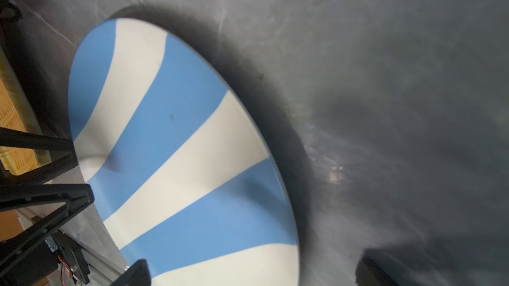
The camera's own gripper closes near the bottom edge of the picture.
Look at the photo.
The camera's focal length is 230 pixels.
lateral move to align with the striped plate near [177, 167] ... left by 5 cm
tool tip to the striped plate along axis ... 6 cm
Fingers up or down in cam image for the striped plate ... up
